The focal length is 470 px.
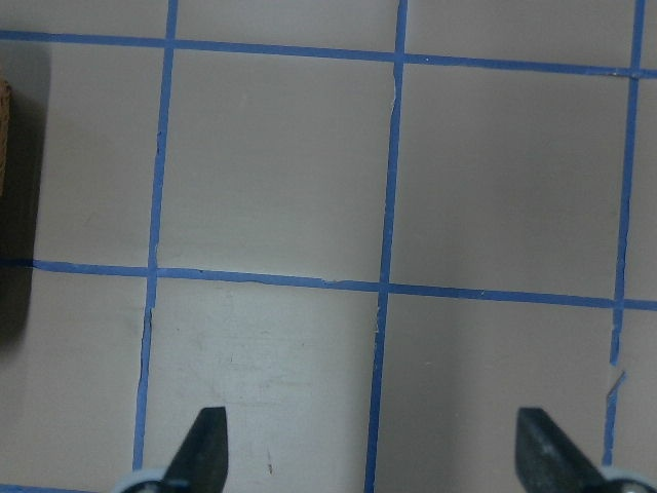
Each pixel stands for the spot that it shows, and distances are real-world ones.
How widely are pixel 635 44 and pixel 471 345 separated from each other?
34.9cm

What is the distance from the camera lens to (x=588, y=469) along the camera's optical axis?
0.11 meters

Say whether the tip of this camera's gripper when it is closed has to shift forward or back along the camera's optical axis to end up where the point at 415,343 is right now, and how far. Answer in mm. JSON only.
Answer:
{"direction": "forward", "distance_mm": 321}

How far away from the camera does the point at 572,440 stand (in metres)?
0.48

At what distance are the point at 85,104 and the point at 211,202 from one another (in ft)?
0.54

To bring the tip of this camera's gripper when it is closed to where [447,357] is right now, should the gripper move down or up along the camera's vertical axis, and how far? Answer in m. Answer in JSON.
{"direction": "down", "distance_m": 0.055}

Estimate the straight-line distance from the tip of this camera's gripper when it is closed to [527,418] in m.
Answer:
0.05

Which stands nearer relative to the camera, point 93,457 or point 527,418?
point 527,418

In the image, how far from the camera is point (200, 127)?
48.4cm

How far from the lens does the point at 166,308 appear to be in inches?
19.01

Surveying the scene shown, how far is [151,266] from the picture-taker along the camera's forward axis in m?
0.48

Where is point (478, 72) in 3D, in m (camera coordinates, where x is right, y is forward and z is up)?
(0.148, 0.483, 0.176)

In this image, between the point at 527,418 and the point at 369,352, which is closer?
the point at 527,418

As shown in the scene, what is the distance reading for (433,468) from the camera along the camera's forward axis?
0.48m

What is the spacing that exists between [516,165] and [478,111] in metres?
0.07

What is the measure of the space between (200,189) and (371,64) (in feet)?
0.71

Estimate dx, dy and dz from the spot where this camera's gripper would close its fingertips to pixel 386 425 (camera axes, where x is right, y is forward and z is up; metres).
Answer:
(0.042, 0.320, -0.124)

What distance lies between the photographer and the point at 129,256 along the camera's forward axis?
19.03 inches

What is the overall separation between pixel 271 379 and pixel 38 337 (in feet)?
0.79

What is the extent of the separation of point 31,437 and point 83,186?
0.26 m

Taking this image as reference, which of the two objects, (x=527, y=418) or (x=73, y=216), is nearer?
(x=527, y=418)

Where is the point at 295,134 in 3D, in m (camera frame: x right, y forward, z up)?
(-0.039, 0.484, 0.114)

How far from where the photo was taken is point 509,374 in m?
0.48

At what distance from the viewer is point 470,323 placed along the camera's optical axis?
481mm

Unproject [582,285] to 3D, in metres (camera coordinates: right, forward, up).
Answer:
(0.254, 0.482, -0.040)
